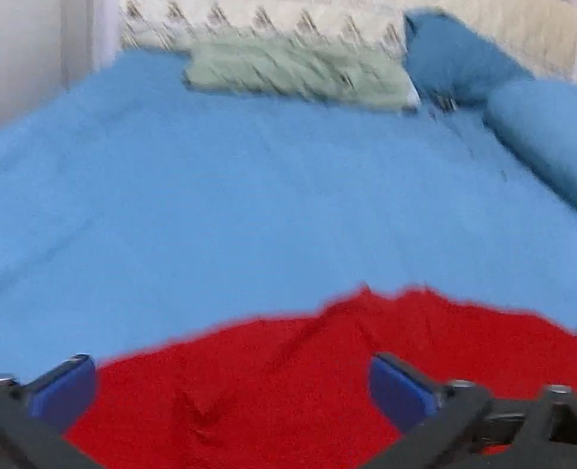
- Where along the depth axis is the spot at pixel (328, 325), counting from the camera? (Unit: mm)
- The camera is 406 millimeters from the spot at pixel (328, 325).
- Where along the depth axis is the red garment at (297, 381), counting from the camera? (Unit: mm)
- The camera is 340 millimeters from the red garment at (297, 381).
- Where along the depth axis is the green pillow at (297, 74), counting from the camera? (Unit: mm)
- The camera is 1132 millimeters from the green pillow at (297, 74).
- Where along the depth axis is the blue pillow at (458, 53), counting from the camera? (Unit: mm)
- The camera is 1332 millimeters from the blue pillow at (458, 53).
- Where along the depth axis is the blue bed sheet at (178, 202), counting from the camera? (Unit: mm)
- The camera is 564 millimeters from the blue bed sheet at (178, 202).
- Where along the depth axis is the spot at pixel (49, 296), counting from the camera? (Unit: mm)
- The camera is 368 millimeters from the spot at pixel (49, 296).
